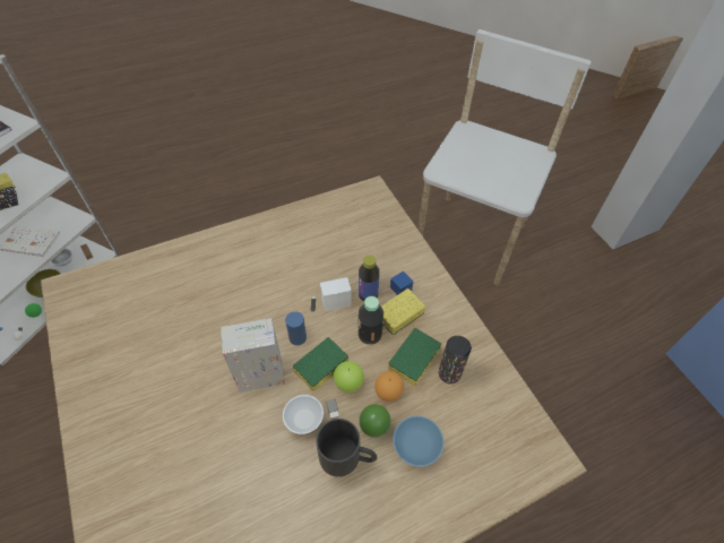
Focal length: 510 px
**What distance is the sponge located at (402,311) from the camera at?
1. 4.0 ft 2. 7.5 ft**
1

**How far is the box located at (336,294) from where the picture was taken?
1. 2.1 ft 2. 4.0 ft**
2

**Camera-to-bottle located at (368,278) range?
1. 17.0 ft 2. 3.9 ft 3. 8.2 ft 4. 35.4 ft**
2

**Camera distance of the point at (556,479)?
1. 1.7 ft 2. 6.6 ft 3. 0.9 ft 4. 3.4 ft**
4

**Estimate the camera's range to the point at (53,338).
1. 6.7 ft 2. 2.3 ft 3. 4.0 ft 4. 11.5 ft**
3

